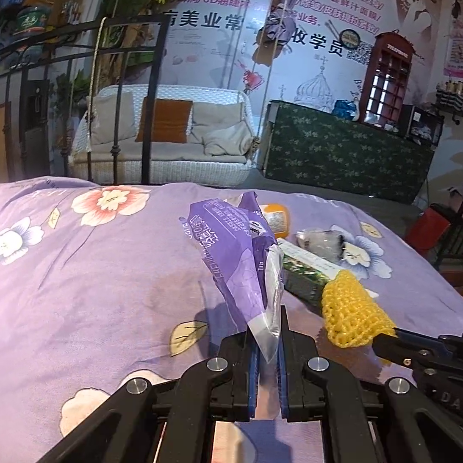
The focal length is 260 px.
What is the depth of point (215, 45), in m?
1.939
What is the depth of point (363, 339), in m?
0.182
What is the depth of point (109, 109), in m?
1.373
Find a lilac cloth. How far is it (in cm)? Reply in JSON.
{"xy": [71, 305], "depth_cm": 22.3}
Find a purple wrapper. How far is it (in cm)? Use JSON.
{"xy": [243, 256], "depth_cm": 10.1}
